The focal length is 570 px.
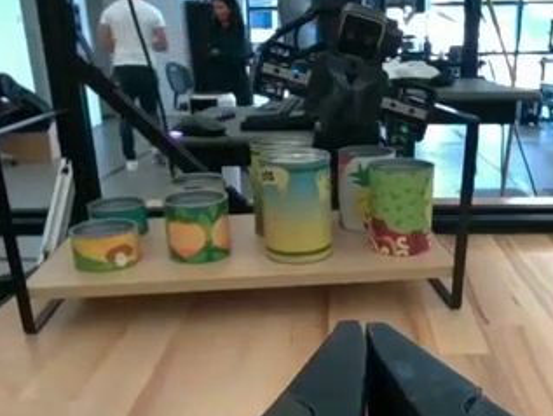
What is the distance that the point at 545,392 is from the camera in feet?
1.296

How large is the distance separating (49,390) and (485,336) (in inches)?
14.17

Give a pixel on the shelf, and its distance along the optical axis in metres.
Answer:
(232, 273), 0.535 metres

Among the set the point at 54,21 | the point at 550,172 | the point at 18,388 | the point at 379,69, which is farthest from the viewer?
the point at 550,172

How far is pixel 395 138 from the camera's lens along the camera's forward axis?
24.49 inches

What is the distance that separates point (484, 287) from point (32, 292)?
17.28 inches

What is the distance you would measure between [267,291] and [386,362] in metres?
0.511

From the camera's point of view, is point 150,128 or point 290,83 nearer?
point 290,83

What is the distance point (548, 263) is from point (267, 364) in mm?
372

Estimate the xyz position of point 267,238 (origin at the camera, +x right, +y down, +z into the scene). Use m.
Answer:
(-0.007, 0.031, 0.556)

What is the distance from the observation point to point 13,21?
17.377 ft

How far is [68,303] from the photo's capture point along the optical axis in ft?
1.917

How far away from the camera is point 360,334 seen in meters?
0.097

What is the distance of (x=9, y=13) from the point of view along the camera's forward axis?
17.244 ft

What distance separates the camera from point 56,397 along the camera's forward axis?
0.424 meters

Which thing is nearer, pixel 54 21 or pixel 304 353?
pixel 304 353

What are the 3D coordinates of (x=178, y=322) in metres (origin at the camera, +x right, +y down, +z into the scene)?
(-0.091, 0.108, 0.534)

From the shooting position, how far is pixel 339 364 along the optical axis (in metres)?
0.083
